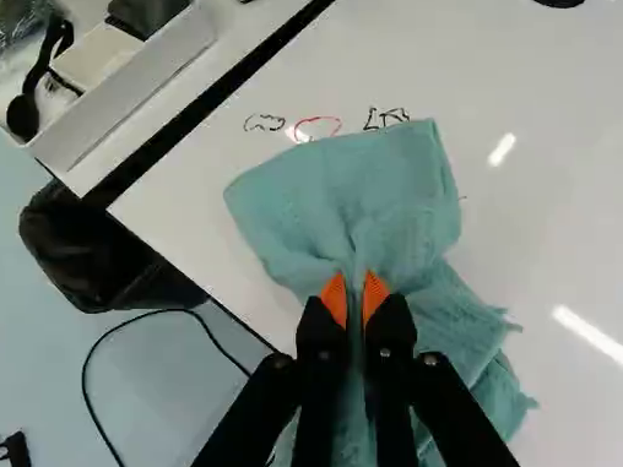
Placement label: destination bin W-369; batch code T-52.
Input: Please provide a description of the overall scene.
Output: A black gripper with orange tips is positioned over a teal cloth lying on a glossy white surface. Small black and red marks are drawn on the surface beyond the cloth. A white container holding dark items stands at the upper left, and a black cable runs across the pale area at the lower left.
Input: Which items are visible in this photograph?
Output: Visible are a teal cloth, a black and orange gripper, a white surface with drawn marks, a white container with dark items, a dark bundle and a black cable.
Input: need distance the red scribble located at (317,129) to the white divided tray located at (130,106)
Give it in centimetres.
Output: 23.3 centimeters
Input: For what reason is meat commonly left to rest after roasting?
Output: Resting allows the juices to redistribute, so that less liquid is lost when the meat is carved.
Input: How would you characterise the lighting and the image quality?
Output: The scene is brightly lit, with glare reflecting off the glossy surface, and the image is somewhat soft.
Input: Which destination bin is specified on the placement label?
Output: Bin W-369
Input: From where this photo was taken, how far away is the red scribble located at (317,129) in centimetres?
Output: 27.3 centimeters
